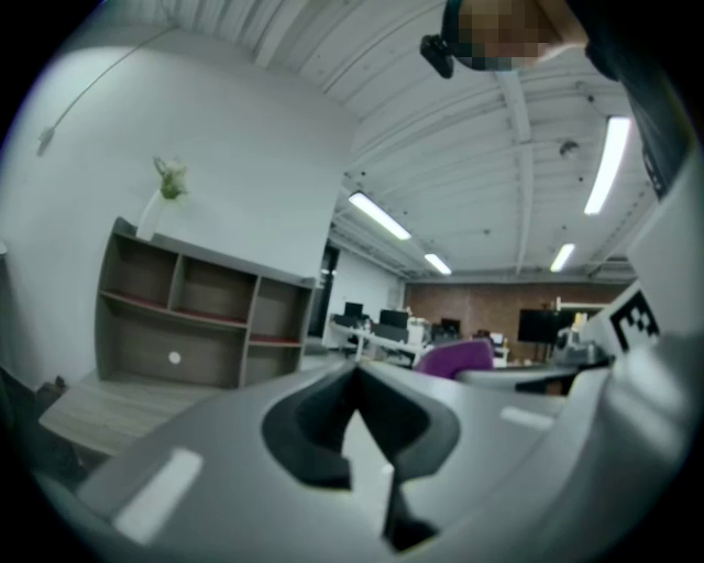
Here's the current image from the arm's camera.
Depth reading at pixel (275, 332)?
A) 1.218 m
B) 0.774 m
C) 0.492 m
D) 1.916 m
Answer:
B) 0.774 m
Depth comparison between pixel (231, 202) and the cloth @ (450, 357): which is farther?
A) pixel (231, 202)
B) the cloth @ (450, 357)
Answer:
A) pixel (231, 202)
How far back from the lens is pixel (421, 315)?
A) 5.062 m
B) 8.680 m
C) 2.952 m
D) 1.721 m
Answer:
A) 5.062 m
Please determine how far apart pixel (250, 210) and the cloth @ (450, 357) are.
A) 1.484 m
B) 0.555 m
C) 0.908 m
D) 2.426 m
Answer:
C) 0.908 m
